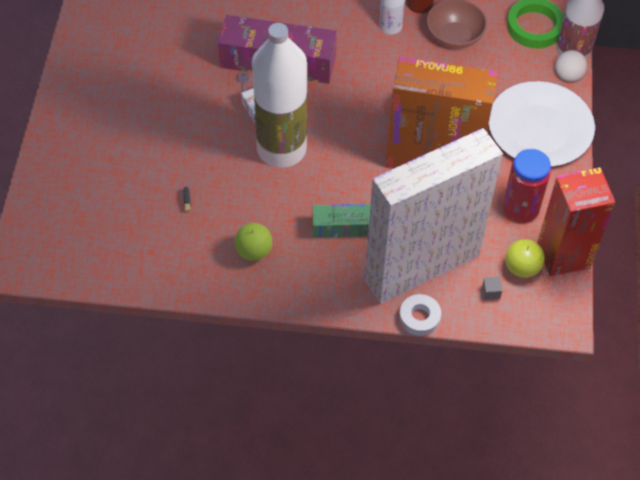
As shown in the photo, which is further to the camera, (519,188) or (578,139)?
(578,139)

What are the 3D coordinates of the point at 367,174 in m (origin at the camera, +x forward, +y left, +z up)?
(2.212, -0.083, 0.115)

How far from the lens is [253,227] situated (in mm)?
2085

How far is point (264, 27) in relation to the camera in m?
2.297

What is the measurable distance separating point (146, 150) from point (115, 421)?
943mm

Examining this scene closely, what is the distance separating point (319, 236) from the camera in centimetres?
213.8

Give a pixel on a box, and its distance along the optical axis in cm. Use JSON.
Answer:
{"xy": [255, 32], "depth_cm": 229.0}

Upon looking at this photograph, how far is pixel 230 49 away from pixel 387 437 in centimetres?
108.7

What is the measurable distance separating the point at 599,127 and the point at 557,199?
1.506m

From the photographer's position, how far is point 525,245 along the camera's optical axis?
2070 mm

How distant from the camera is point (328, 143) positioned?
2247 millimetres

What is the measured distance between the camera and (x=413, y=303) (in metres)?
2.055

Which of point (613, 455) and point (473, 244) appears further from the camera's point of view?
point (613, 455)

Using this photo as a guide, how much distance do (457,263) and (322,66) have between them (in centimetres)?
45.4

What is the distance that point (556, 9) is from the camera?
2388 millimetres

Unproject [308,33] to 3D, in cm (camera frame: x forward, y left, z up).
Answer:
(229.0, 2.1, 37.5)

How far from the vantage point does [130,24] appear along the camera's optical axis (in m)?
2.390

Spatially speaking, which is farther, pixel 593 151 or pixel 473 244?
pixel 593 151
